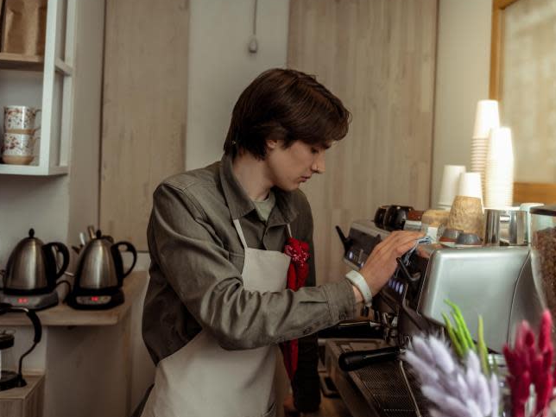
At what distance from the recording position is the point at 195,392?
142 cm

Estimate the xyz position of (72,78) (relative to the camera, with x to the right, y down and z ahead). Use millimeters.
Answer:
(-734, -464, 2241)

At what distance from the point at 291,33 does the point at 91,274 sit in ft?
4.57

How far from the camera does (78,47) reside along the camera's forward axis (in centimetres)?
232

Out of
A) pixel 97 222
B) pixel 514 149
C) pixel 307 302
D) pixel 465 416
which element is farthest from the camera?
pixel 97 222

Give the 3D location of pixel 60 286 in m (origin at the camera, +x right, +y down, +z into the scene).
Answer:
(-0.78, 0.28, 2.24)

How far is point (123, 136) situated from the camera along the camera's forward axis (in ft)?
9.02

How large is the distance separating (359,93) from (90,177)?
4.08 feet

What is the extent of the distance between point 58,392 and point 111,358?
43 cm

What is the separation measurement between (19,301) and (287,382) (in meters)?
1.11

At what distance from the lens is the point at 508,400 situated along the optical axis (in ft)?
2.44

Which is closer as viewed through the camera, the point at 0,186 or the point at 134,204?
the point at 0,186

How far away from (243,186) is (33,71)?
1.11 metres

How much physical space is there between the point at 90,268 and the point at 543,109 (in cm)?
155

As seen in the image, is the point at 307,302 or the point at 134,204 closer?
the point at 307,302

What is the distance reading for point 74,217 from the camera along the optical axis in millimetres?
2329

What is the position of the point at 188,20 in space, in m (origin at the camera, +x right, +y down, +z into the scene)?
(-0.40, -0.84, 2.76)

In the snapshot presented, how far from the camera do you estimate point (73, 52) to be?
224cm

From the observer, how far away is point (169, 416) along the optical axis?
142 centimetres

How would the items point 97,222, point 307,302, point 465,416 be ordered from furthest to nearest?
1. point 97,222
2. point 307,302
3. point 465,416

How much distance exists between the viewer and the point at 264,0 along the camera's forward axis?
2789mm

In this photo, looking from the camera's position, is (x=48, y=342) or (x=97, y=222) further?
(x=97, y=222)

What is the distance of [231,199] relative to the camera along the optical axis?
4.76ft
